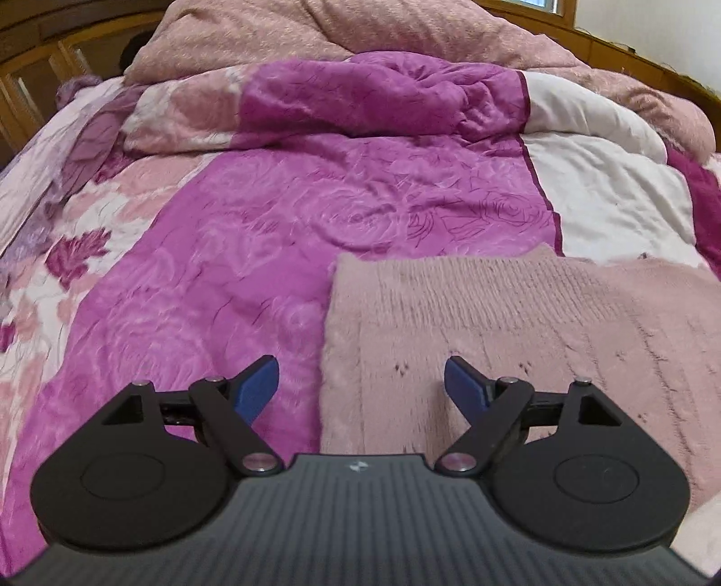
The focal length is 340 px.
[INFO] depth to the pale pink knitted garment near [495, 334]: 19.5cm.
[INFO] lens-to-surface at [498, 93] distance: 38.7cm.
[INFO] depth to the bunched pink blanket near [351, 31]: 45.1cm.
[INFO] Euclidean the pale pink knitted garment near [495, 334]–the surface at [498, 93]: 36.8cm.
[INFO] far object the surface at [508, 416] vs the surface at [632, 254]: The surface at [632, 254].
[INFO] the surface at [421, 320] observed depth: 19.7cm.
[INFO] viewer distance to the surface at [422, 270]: 23.4cm.
